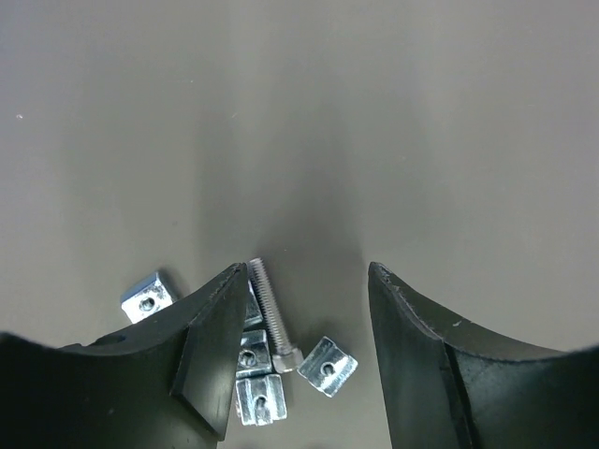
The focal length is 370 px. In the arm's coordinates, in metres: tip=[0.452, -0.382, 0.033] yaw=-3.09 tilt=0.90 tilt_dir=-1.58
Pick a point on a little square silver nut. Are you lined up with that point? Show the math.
Little square silver nut: pixel (328, 367)
Going straight down, the gripper lands at: (305, 269)
Error right in the picture ≈ 0.010 m
Error up in the picture ≈ -0.042 m
Picture right, in the arm's axes = (cos(yaw), sin(yaw)) = (cos(-3.09), sin(-3.09)) = (-0.999, -0.052)
Picture up, in the arm's axes = (-sin(yaw), cos(yaw)) = (0.052, -0.999)
Move = error right · picture right + error up · picture up = 0.010 · (-0.999, -0.052) + (-0.042) · (0.052, -0.999) = (-0.012, 0.041) m
Target = tip + move = (0.452, -0.382) + (-0.012, 0.041) = (0.440, -0.341) m
Distance to move = √((-0.012)² + 0.041²) = 0.043 m
Lined up (within 0.02 m)? 0.043 ≥ 0.02, so no
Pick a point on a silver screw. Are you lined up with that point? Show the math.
Silver screw: pixel (287, 357)
Going straight down, the gripper lands at: (305, 269)
Error right in the picture ≈ -0.007 m
Error up in the picture ≈ -0.038 m
Picture right, in the arm's axes = (cos(yaw), sin(yaw)) = (cos(-3.09), sin(-3.09)) = (-0.999, -0.052)
Picture up, in the arm's axes = (-sin(yaw), cos(yaw)) = (0.052, -0.999)
Move = error right · picture right + error up · picture up = -0.007 · (-0.999, -0.052) + (-0.038) · (0.052, -0.999) = (0.005, 0.038) m
Target = tip + move = (0.452, -0.382) + (0.005, 0.038) = (0.457, -0.344) m
Distance to move = √(0.005² + 0.038²) = 0.038 m
Lined up (within 0.02 m)? 0.038 ≥ 0.02, so no
